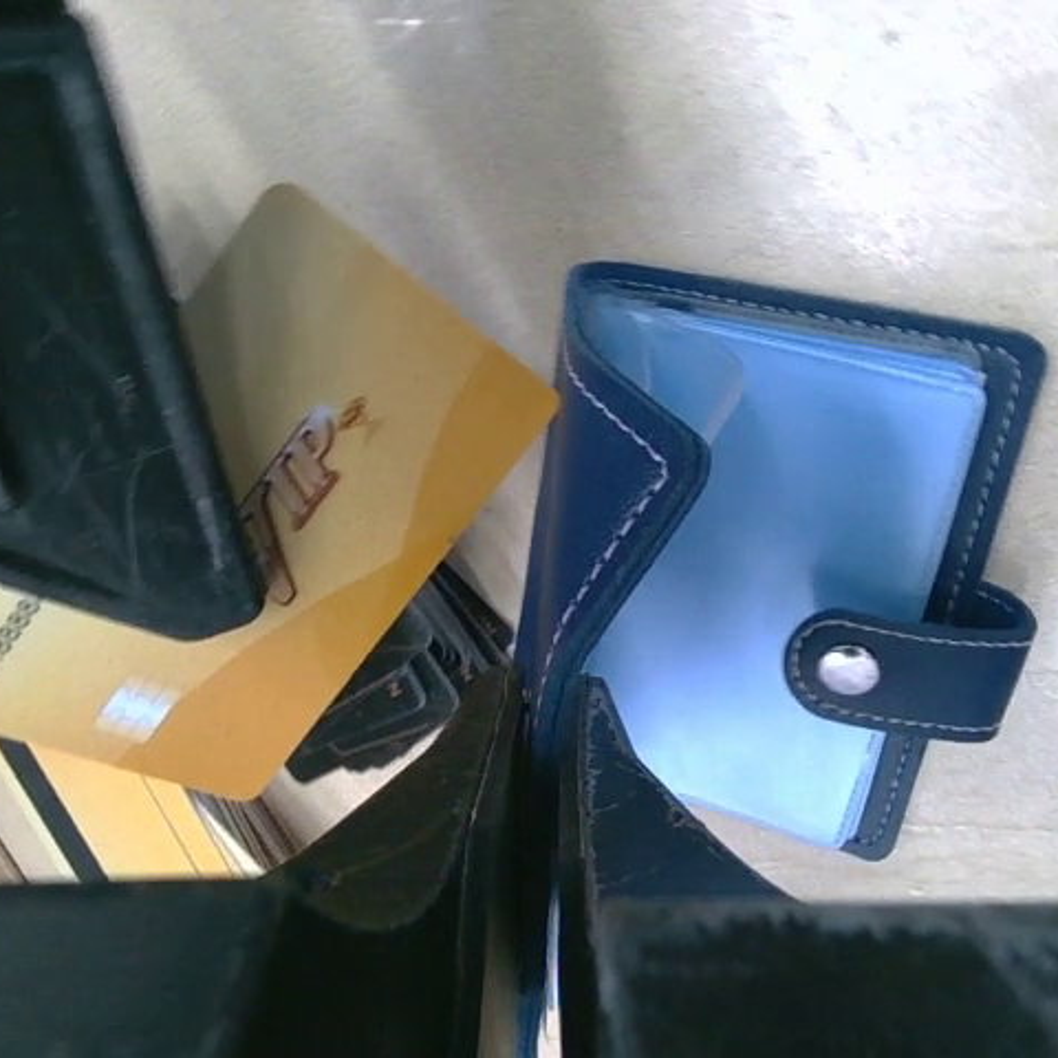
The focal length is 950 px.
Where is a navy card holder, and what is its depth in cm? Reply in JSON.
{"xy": [787, 430], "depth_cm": 16.4}
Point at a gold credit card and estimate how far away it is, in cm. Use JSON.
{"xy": [380, 413], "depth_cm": 13.4}
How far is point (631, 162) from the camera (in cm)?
16.4
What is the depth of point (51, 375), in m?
0.10
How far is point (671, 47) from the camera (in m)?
0.15
